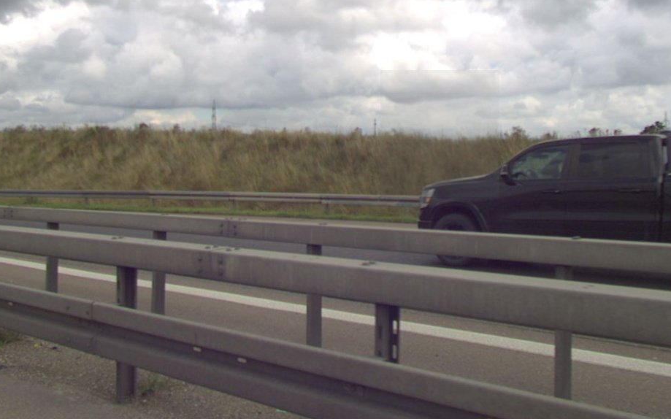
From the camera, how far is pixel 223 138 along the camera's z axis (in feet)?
155

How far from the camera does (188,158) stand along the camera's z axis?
46.8 meters

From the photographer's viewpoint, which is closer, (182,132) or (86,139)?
(182,132)

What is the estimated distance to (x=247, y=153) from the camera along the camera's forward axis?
147 feet

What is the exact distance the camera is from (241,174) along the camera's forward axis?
42.5 m

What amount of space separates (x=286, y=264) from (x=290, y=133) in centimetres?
3229

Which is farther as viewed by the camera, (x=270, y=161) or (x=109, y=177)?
(x=109, y=177)

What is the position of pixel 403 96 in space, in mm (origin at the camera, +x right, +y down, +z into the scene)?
(2073, -3431, 22630)

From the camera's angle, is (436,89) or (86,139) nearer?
(436,89)

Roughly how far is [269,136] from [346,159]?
24.4 ft

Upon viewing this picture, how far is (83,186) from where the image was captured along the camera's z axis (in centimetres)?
4821

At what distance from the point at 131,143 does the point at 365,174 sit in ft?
72.1

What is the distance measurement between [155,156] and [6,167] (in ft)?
51.7

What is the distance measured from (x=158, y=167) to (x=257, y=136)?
688 centimetres

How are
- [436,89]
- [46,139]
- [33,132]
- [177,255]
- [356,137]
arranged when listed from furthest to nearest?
[33,132]
[46,139]
[356,137]
[436,89]
[177,255]

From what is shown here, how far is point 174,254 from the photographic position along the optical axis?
521 inches

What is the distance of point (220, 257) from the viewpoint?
1272 cm

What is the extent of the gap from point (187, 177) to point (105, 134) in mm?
13797

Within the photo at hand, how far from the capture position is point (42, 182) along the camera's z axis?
5101 centimetres

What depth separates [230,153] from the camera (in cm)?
4504

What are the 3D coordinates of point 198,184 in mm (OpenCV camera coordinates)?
(-8224, -1473, 43230)

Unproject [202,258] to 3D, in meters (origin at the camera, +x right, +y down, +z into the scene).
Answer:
(-2.31, 0.82, 12.59)

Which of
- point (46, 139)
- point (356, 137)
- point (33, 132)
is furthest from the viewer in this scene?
point (33, 132)
